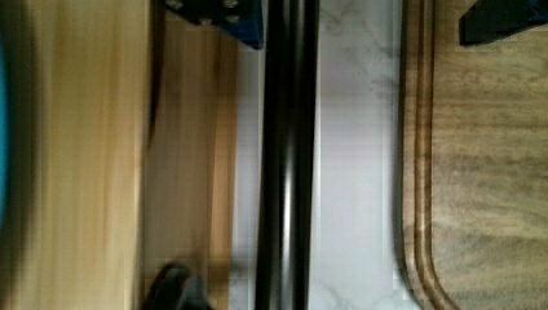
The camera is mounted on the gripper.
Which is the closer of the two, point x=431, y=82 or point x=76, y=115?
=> point x=76, y=115
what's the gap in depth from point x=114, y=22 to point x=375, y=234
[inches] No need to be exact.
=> roughly 4 inches
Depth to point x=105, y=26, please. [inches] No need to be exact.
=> roughly 5 inches
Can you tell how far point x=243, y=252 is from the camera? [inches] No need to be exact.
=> roughly 10 inches
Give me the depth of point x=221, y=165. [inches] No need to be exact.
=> roughly 9 inches
